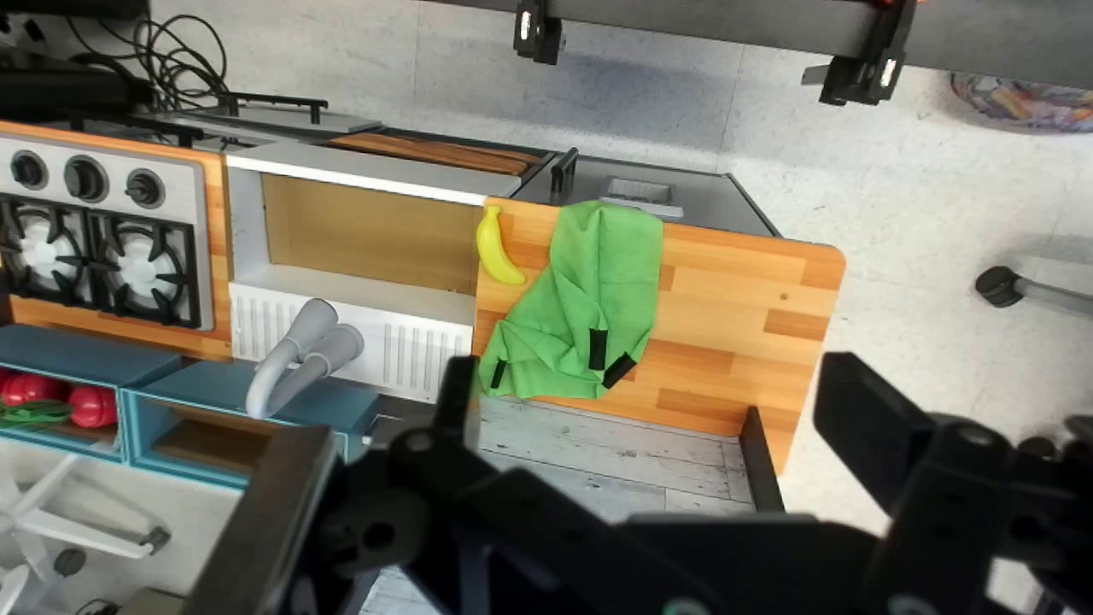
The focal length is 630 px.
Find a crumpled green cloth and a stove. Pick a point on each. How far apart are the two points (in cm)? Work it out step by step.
Crumpled green cloth: pixel (597, 281), depth: about 68.2 cm
Stove: pixel (95, 247), depth: about 85.2 cm
Gap across the image: about 67.0 cm
Depth gap = 85.2 - 68.2 = 17.0 cm
Straight-line distance = sqrt(gap across the image^2 + depth gap^2) = sqrt(67.0^2 + 17.0^2) = 69.1 cm
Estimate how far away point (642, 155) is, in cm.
119.5
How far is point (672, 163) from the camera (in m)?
1.191
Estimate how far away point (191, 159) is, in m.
0.788
